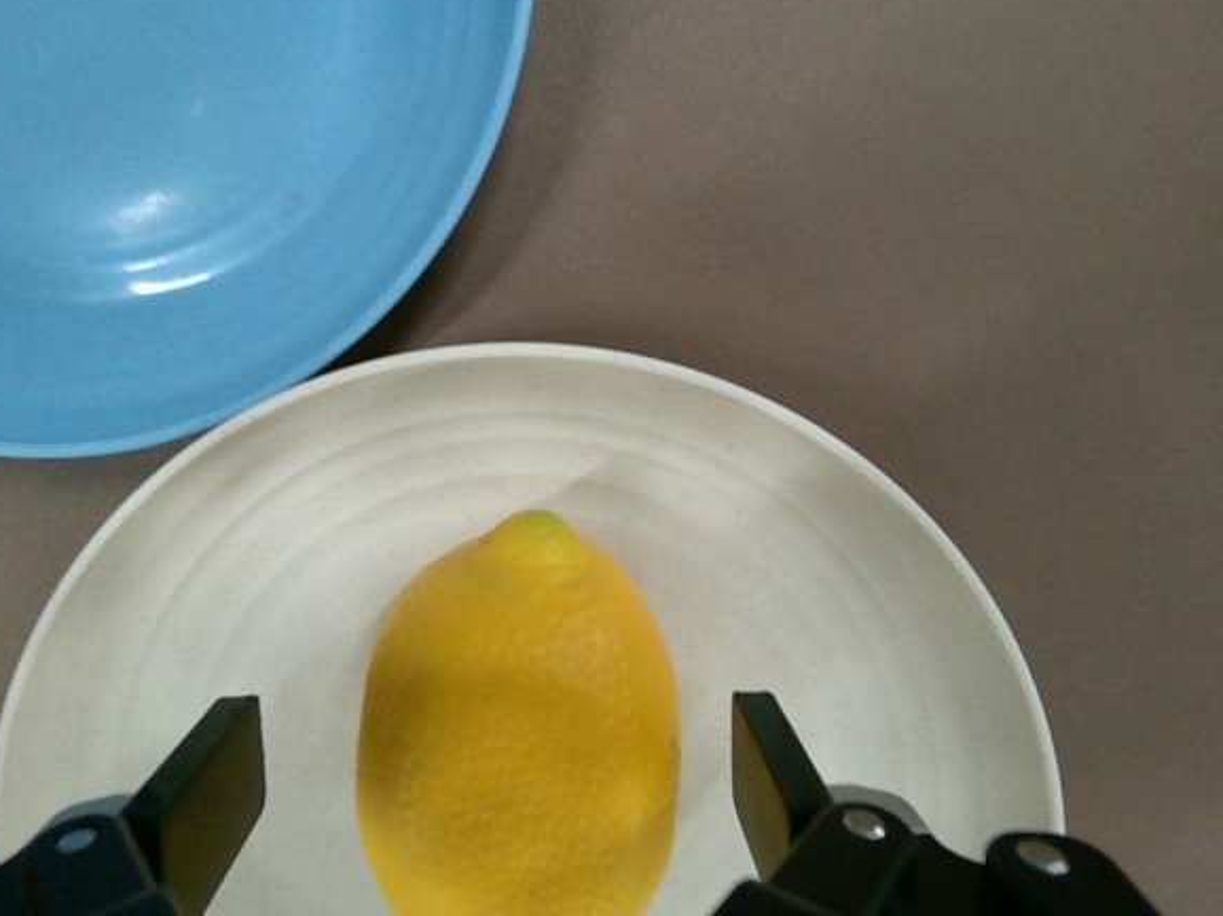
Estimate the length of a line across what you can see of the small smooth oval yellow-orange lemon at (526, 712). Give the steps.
Actual span ≈ 5.7 cm
Edges: (362, 712), (680, 712)
Span in the image = 680 - 362 = 318 px
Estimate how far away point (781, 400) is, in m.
0.183
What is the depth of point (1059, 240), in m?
0.180
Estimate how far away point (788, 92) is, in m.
0.175
